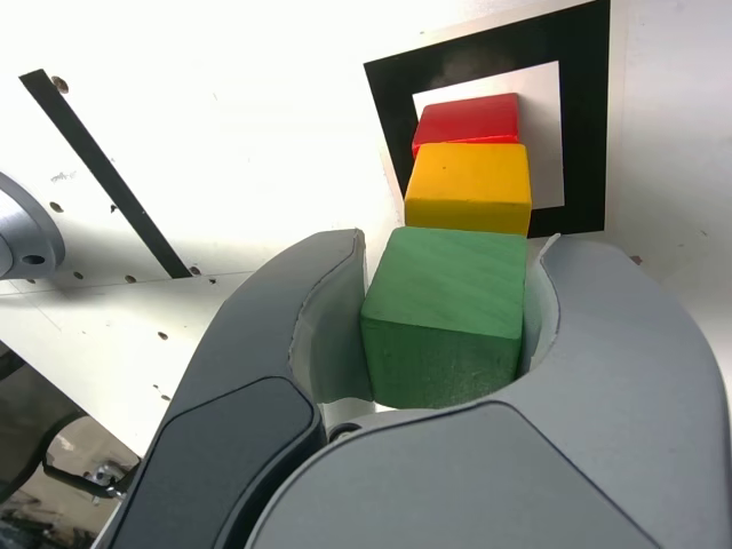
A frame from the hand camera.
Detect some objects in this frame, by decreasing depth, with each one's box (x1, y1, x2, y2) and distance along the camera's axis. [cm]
- red block: [412, 94, 519, 157], 17.7 cm
- yellow block: [405, 143, 532, 236], 14.6 cm

